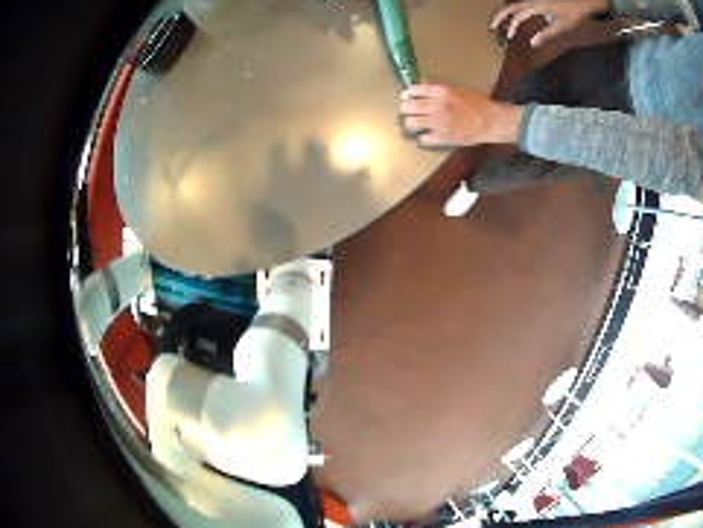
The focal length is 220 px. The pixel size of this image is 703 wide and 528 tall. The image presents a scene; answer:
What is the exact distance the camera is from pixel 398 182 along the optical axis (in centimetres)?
30.6

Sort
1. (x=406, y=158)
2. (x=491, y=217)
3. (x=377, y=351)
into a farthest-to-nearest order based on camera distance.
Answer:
(x=377, y=351), (x=491, y=217), (x=406, y=158)

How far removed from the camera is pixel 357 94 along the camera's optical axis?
0.274 m

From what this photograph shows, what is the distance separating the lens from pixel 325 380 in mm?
1389

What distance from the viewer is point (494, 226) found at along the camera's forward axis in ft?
3.481

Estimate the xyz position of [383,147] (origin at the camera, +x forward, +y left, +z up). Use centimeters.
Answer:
(29.3, -3.4, 16.4)

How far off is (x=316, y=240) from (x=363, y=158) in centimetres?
13.3

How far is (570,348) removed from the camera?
1.366 metres

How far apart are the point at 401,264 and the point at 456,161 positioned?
2.038 feet

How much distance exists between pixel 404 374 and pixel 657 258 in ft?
9.030

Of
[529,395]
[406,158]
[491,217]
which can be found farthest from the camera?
[529,395]

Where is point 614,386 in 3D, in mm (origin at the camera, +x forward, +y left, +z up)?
(966, -2511, -1505)

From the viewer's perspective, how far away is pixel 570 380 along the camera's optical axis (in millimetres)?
1491

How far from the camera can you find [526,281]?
1.154 meters

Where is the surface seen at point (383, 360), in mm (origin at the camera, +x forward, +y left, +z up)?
(1328, -160, -593)

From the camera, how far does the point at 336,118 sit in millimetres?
286

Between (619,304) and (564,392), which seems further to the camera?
(564,392)

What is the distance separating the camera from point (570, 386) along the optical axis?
1.520 meters

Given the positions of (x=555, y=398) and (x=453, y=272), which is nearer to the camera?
(x=453, y=272)

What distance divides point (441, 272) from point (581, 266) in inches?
53.49

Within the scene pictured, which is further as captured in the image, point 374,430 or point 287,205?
point 374,430

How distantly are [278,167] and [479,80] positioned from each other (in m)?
0.339

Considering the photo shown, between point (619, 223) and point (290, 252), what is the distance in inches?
102.10
